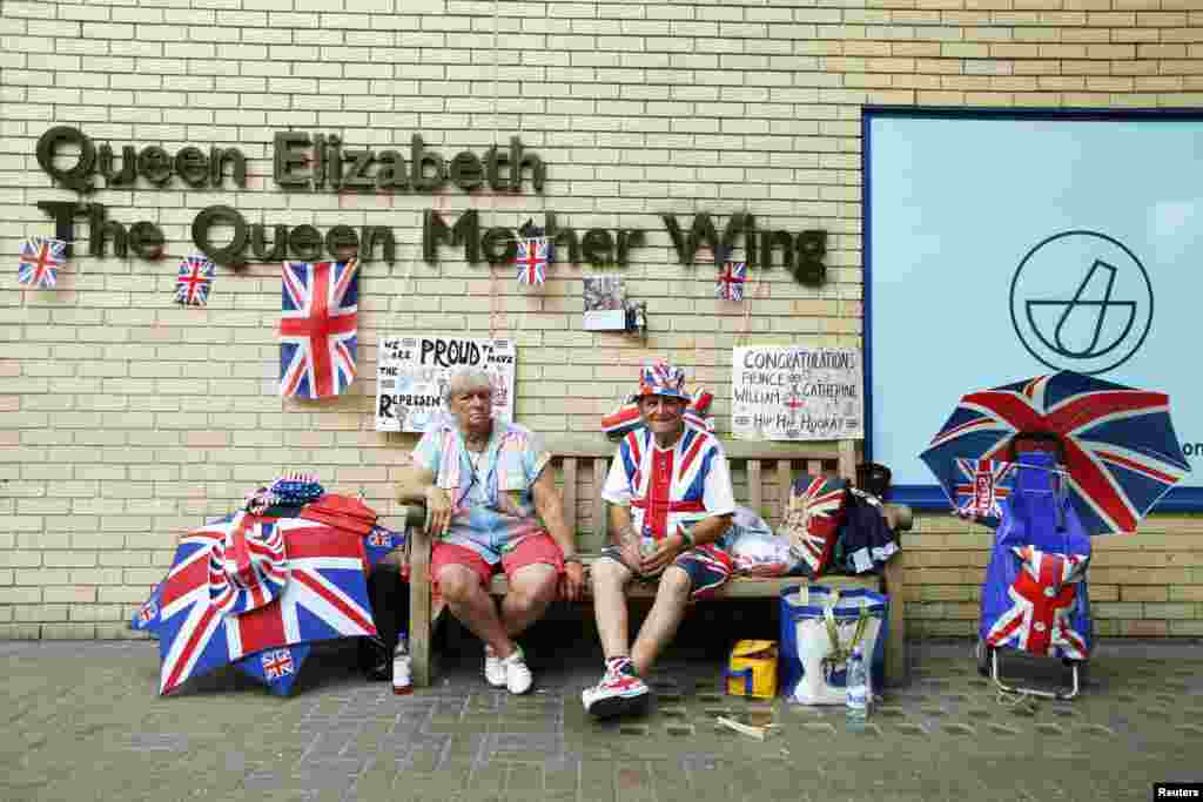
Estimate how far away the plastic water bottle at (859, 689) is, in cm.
405.5
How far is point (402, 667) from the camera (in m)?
4.375
